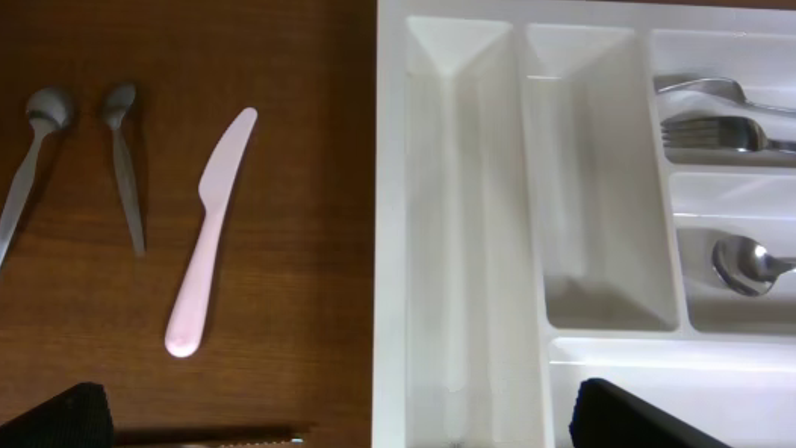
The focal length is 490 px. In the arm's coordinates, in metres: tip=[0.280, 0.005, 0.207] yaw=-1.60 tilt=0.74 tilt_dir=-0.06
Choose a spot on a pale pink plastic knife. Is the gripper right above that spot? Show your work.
Pale pink plastic knife: pixel (186, 321)
Spot straight below the gripper: (330, 387)
Gap right in the image ~ -0.090 m
Gap up in the image ~ 0.037 m
Image right, in the arm's axes = (cos(yaw), sin(yaw)) = (cos(-1.60), sin(-1.60)) = (-0.029, -1.000)
Image up, in the arm's axes = (-sin(yaw), cos(yaw)) = (1.000, -0.029)
Move = gap right * image right + gap up * image up = -0.090 * (-0.029, -1.000) + 0.037 * (1.000, -0.029) = (0.040, 0.089) m
Target = tip + move = (0.280, 0.005) + (0.040, 0.089) = (0.320, 0.094) m
Distance to move = sqrt(0.040**2 + 0.089**2) = 0.098 m
Lined up (within 0.02 m)? 0.098 >= 0.02, so no
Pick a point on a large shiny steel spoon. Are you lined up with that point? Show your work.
Large shiny steel spoon: pixel (49, 103)
Spot straight below the gripper: (330, 387)
Gap right in the image ~ -0.198 m
Gap up in the image ~ 0.183 m
Image right, in the arm's axes = (cos(yaw), sin(yaw)) = (cos(-1.60), sin(-1.60)) = (-0.029, -1.000)
Image up, in the arm's axes = (-sin(yaw), cos(yaw)) = (1.000, -0.029)
Move = gap right * image right + gap up * image up = -0.198 * (-0.029, -1.000) + 0.183 * (1.000, -0.029) = (0.189, 0.193) m
Target = tip + move = (0.280, 0.005) + (0.189, 0.193) = (0.469, 0.198) m
Distance to move = sqrt(0.189**2 + 0.193**2) = 0.270 m
Lined up (within 0.02 m)? 0.270 >= 0.02, so no
